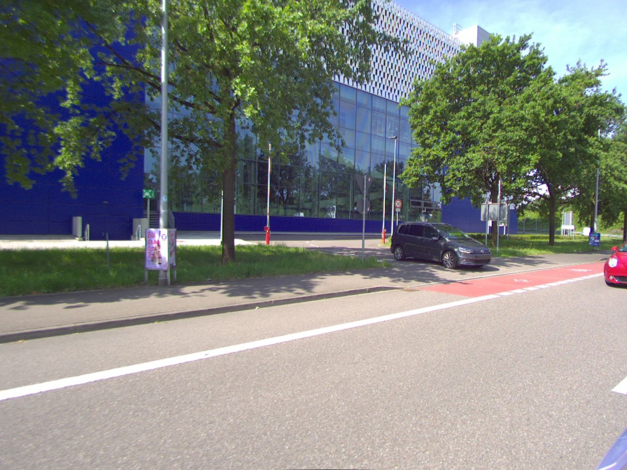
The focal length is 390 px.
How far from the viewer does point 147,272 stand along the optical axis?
9.57 metres

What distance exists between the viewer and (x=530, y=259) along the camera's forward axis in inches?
722

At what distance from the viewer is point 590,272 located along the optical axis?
1394 centimetres

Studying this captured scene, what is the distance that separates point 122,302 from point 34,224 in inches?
762

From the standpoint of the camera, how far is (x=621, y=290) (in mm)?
9531

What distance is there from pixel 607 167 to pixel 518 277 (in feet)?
74.2

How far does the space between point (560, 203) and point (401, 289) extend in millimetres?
34985

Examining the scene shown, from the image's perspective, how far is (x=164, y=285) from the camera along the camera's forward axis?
28.8ft

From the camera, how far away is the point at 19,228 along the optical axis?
71.9 ft

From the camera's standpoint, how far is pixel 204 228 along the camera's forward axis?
116 feet

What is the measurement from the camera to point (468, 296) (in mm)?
8841

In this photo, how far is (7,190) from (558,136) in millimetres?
31965

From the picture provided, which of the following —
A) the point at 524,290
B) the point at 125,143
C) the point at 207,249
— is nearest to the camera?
the point at 524,290

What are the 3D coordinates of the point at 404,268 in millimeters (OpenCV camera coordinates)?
(3150, 1119, 13366)

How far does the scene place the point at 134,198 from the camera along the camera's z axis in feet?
82.6

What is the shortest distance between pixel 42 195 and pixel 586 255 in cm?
3062

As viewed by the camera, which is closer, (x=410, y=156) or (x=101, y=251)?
(x=101, y=251)

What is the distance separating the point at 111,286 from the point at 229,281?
8.33ft

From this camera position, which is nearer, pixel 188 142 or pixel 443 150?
pixel 188 142

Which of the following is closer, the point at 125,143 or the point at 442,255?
the point at 442,255

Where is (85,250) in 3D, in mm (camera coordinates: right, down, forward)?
(-8962, 585, 15741)

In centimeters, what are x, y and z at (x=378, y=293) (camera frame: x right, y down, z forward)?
(155, 133, 914)

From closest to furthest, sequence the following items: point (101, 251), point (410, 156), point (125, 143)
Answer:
point (101, 251) < point (125, 143) < point (410, 156)
